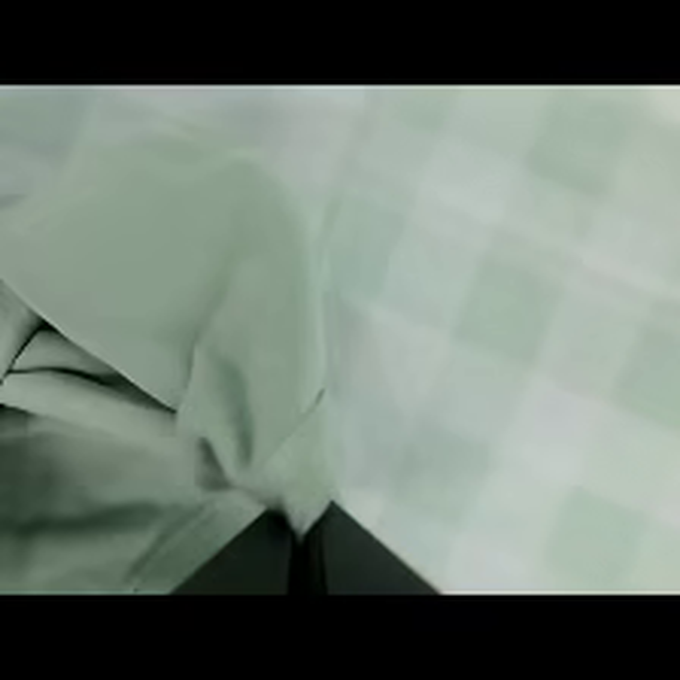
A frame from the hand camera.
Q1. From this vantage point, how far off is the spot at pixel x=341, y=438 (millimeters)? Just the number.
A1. 332

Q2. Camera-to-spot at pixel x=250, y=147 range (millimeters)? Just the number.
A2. 323

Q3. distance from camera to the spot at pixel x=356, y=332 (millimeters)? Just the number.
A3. 328

